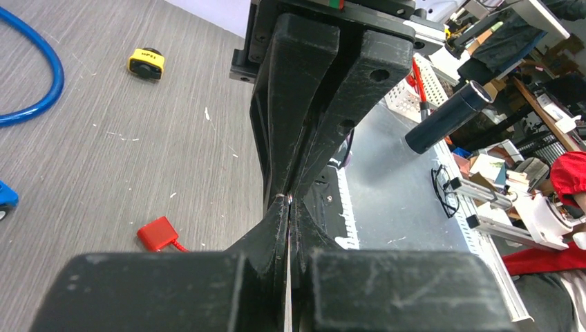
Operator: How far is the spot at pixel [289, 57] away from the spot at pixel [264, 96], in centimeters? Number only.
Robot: 6
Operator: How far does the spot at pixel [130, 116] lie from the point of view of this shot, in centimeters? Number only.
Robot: 42
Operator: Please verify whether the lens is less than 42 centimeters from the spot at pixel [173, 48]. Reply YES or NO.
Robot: NO
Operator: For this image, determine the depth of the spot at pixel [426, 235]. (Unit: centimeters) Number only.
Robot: 62
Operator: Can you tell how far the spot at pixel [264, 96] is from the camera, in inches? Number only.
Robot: 7
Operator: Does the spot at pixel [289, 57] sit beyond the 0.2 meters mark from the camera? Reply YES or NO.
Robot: NO
